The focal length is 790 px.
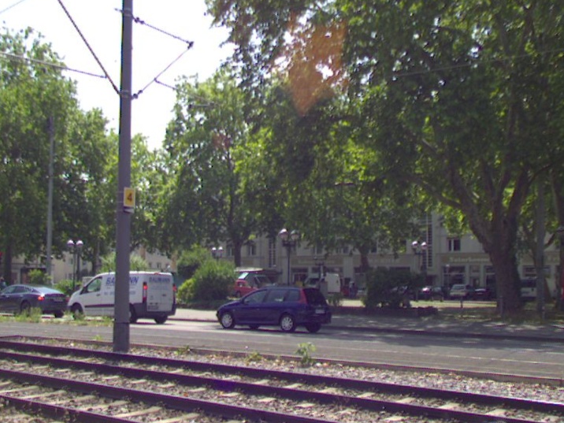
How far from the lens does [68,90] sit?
201 feet

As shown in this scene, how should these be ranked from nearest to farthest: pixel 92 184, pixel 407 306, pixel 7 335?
pixel 7 335, pixel 407 306, pixel 92 184

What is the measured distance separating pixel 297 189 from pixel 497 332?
1435 centimetres

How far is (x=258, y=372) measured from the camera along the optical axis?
12649 millimetres

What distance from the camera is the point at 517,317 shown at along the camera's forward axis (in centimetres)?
3195

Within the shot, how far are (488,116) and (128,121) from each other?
14.6m

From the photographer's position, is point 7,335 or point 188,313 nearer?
point 7,335

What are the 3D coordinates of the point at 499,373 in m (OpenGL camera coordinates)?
(3.37, -2.47, -12.52)

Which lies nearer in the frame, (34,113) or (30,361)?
(30,361)

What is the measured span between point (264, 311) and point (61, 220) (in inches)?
1772

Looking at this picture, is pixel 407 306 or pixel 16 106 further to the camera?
pixel 16 106

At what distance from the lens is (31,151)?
6669 centimetres

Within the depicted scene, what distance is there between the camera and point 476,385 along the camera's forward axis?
1182 cm

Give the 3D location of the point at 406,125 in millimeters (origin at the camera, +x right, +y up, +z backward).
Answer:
(4333, 2937, -28665)

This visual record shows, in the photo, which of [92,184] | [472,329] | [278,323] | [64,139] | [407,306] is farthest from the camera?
[92,184]

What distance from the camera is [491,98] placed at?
26744 mm

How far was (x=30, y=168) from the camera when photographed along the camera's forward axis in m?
65.3

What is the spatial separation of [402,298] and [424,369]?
20010 millimetres

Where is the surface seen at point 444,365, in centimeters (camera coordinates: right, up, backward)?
(265, -248, -1315)

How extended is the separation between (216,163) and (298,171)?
136ft

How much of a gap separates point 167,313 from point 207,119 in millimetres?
50482

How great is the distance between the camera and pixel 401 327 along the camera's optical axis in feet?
91.0

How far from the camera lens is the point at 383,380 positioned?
11355 millimetres
